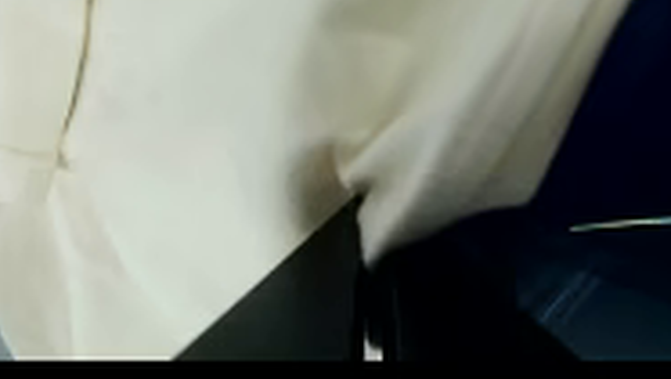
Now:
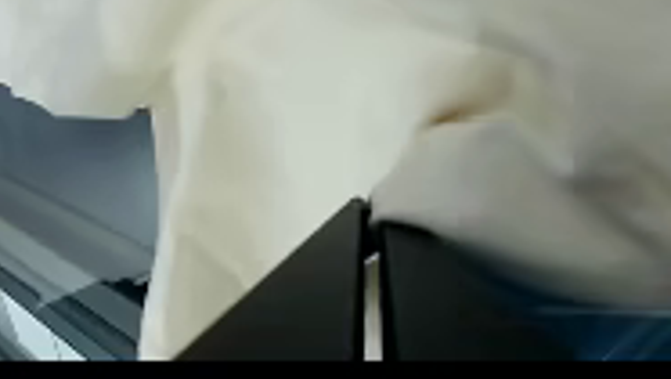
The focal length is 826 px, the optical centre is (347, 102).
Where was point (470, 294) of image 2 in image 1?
on the gripper
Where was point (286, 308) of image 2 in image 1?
on the gripper
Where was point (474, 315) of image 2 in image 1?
on the gripper
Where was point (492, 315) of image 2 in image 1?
on the gripper
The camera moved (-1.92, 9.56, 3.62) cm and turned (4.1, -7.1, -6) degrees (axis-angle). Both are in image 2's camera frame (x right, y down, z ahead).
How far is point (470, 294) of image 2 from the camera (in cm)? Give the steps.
Same point in image 1: it moves with the camera, so can't triangulate
Depth by eye ≈ 14.7 cm
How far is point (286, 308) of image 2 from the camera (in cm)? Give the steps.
Same point in image 1: it moves with the camera, so can't triangulate
Depth by eye ≈ 14.0 cm
